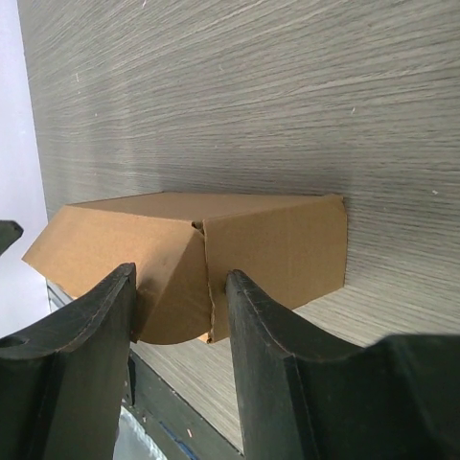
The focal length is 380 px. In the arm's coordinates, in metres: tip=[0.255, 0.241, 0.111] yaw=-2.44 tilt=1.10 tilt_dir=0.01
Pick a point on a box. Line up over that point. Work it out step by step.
Box: at (184, 240)
Going straight down, the gripper lands at: (180, 274)
Error right in the picture ~ 0.002 m
Error up in the picture ~ 0.015 m
Picture right, in the arm's axes = (cos(yaw), sin(yaw)) = (cos(-2.44), sin(-2.44)) = (-0.764, -0.645)
Picture up, in the arm's axes = (-sin(yaw), cos(yaw)) = (0.645, -0.764)
Move = error right * picture right + error up * picture up = 0.002 * (-0.764, -0.645) + 0.015 * (0.645, -0.764) = (0.008, -0.013) m
Target = tip + move = (0.255, 0.241) + (0.008, -0.013) = (0.263, 0.228) m
Length of the move = sqrt(0.008**2 + (-0.013)**2) = 0.015 m
Lined up before the move (within 0.02 m)? 0.015 < 0.02, so yes
